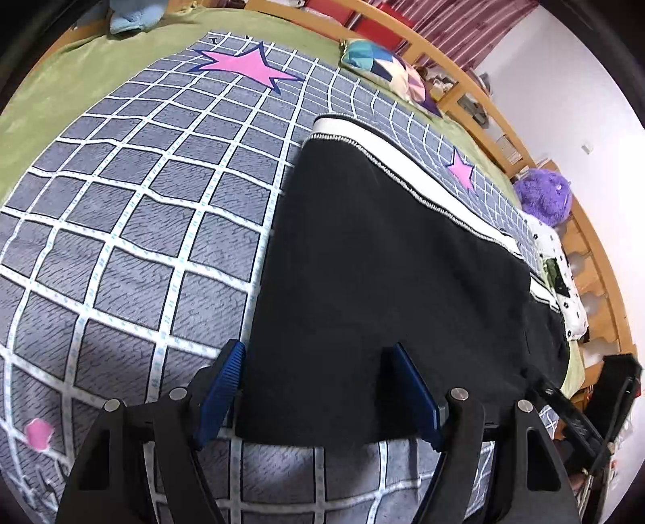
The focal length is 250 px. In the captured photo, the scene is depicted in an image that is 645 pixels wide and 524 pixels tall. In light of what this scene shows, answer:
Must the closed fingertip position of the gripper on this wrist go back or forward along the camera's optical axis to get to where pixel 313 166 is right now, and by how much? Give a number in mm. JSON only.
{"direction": "forward", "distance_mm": 29}

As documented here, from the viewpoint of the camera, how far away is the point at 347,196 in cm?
15.2

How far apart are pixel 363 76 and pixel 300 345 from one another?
0.723 m

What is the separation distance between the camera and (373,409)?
109mm

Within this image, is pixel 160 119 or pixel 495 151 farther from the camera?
pixel 495 151

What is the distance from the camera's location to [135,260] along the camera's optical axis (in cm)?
9.8

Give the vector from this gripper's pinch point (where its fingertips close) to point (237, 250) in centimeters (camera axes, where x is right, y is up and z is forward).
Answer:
(-4.5, 5.1, 0.0)

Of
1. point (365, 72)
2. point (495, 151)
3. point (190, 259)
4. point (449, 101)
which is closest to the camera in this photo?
point (190, 259)

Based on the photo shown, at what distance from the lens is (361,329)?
0.123m

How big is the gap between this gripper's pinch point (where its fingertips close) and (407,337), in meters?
0.053

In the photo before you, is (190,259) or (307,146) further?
(307,146)

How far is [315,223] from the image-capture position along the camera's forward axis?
5.45 inches

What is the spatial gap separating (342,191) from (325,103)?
9.09 inches

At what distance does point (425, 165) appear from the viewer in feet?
1.121

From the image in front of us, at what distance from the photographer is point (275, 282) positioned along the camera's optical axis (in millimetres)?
121

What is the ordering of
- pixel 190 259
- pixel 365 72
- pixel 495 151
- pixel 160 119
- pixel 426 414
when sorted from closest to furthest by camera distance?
1. pixel 426 414
2. pixel 190 259
3. pixel 160 119
4. pixel 365 72
5. pixel 495 151

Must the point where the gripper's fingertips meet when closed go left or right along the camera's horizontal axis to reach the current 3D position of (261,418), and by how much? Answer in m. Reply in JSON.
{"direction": "left", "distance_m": 0.024}

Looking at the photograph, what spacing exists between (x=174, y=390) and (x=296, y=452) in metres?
0.067

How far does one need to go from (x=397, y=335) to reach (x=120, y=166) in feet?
0.682

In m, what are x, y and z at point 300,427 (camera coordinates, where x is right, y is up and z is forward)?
(-0.008, -0.064, 0.093)

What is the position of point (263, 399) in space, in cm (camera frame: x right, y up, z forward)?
(-2.4, -5.1, 9.5)

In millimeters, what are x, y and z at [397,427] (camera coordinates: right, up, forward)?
(42, -80, 112)

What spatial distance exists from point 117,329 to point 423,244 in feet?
0.658

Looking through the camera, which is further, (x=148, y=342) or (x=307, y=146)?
(x=307, y=146)

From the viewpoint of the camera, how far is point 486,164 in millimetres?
862

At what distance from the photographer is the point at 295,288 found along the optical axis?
11.9 cm

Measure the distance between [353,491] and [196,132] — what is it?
10.58 inches
